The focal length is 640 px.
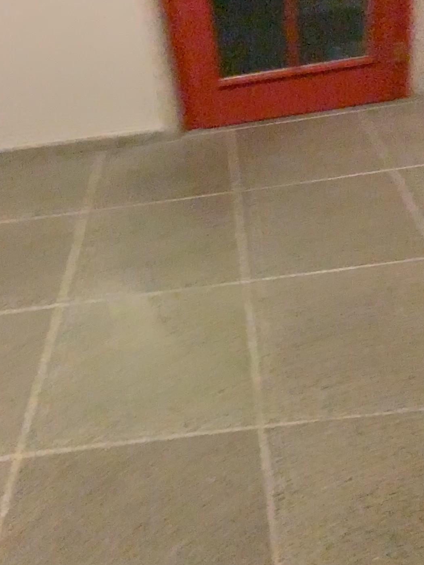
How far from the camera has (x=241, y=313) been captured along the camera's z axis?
215 centimetres

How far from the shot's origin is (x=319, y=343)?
6.49 feet

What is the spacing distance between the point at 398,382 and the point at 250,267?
764 millimetres

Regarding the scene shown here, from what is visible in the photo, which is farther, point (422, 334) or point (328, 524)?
point (422, 334)

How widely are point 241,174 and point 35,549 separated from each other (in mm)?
1933

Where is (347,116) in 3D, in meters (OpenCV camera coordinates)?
(0.69, -0.85, 3.32)

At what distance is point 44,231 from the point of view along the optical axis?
2799 mm

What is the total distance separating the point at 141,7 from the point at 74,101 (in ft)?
1.86

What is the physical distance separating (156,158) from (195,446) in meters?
1.88

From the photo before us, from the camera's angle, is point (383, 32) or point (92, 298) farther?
point (383, 32)

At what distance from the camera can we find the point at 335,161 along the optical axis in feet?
9.68

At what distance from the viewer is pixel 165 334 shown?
2118 mm

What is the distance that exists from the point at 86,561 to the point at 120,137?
243cm

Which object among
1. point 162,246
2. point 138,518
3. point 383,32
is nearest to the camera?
point 138,518

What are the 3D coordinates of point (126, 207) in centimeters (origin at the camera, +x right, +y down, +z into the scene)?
(-38, -33, 288)

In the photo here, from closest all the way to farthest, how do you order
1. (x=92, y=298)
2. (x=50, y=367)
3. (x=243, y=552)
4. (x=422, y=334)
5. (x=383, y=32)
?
1. (x=243, y=552)
2. (x=422, y=334)
3. (x=50, y=367)
4. (x=92, y=298)
5. (x=383, y=32)

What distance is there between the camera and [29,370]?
2.06 meters

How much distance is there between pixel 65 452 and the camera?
1.76 metres

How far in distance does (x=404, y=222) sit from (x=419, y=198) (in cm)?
20

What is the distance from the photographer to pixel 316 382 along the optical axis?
1845 mm

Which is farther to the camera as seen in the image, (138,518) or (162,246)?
(162,246)

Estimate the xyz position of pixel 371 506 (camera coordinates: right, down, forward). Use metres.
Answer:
(0.38, 0.53, 1.49)

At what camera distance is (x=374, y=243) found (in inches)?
93.5
